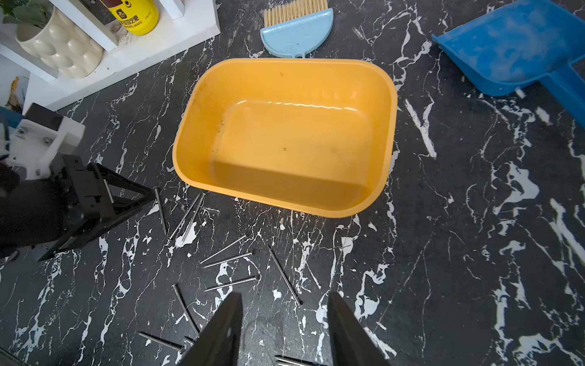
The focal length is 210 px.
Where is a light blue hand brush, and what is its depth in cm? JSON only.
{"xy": [295, 31], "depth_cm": 34.4}
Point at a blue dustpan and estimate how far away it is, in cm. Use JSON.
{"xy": [521, 44], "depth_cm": 25.1}
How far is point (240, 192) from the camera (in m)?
0.217
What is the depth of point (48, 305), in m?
0.319
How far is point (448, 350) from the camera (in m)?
0.199
